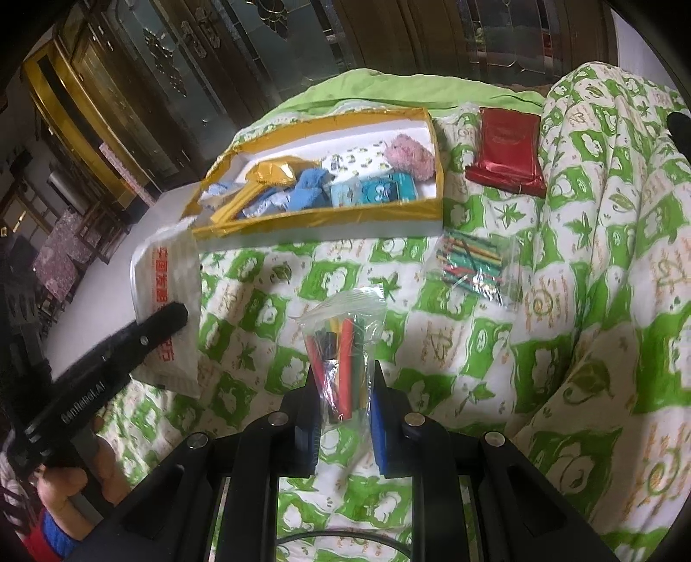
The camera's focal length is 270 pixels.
* **measured depth of the spot at (x=400, y=402):** 8.8 cm
* **closest between the spot at (x=222, y=220) and the spot at (x=553, y=350):** The spot at (x=553, y=350)
* **closer to viewer the spot at (x=127, y=210) vs the spot at (x=212, y=457):** The spot at (x=212, y=457)
* **the spot at (x=543, y=311) camera distance:** 11.1 cm
* **distance from camera to the spot at (x=340, y=455):** 14.2 cm
* **direct distance the spot at (x=400, y=402)–the spot at (x=553, y=350):** 9.2 cm
